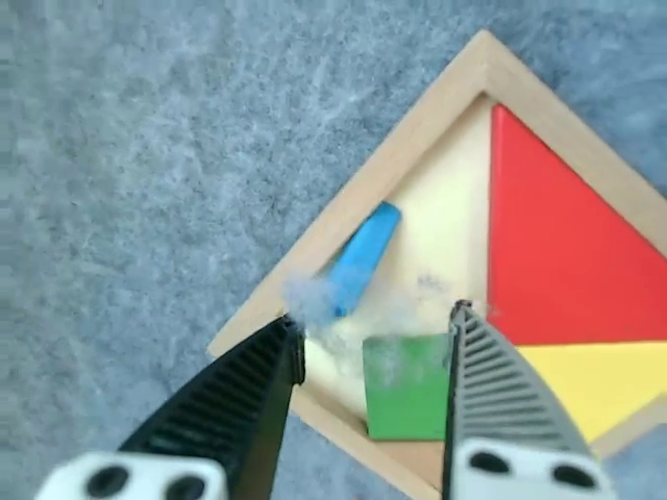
**Tell which is farther away: point x=244, y=191 or point x=540, y=123.
[A] point x=540, y=123
[B] point x=244, y=191**
B

**Tell which is farther away: point x=51, y=363 or the square wooden tray at x=386, y=156.
[A] the square wooden tray at x=386, y=156
[B] point x=51, y=363**
B

**Tell which is farther away: point x=245, y=369 or point x=246, y=271.
[A] point x=246, y=271
[B] point x=245, y=369**
A

**Tell which is farther away: point x=433, y=213 or point x=16, y=234.
[A] point x=433, y=213
[B] point x=16, y=234**
B

